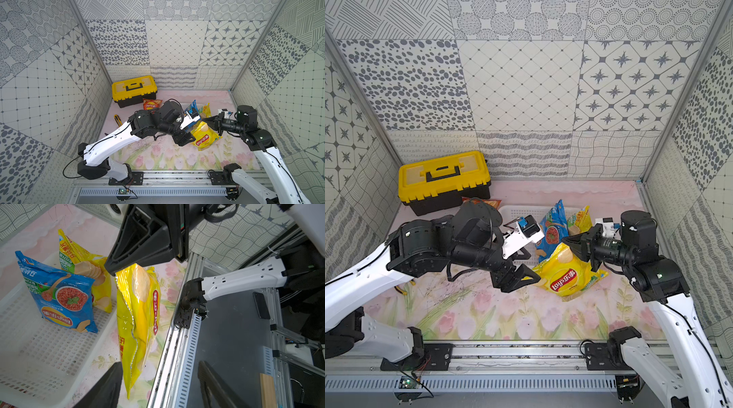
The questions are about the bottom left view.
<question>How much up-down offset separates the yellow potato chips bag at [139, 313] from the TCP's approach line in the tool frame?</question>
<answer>1.5 centimeters up</answer>
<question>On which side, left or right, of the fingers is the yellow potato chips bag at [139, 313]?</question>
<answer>left</answer>
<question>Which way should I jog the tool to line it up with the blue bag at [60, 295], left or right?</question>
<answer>left</answer>
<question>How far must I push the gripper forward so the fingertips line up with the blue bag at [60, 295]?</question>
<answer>17.8 centimeters</answer>
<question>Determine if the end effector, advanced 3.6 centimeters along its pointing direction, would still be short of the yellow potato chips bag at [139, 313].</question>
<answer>yes</answer>
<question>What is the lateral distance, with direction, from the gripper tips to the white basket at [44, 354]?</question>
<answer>35.3 centimeters left</answer>
